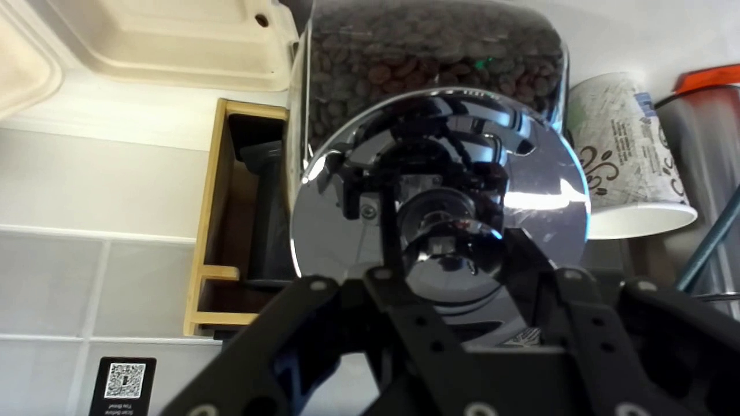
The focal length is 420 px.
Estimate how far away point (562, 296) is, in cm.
11.1
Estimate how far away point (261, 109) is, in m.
0.366
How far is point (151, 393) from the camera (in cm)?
40.7
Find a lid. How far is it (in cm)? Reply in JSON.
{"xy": [191, 44], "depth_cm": 29.3}
